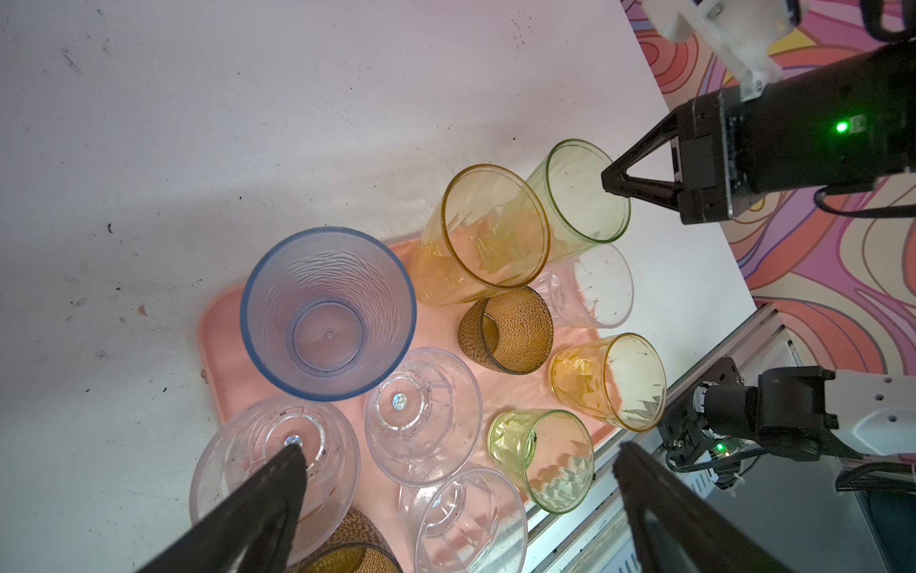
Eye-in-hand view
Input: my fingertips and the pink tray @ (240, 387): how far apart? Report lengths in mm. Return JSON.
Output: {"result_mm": 236}
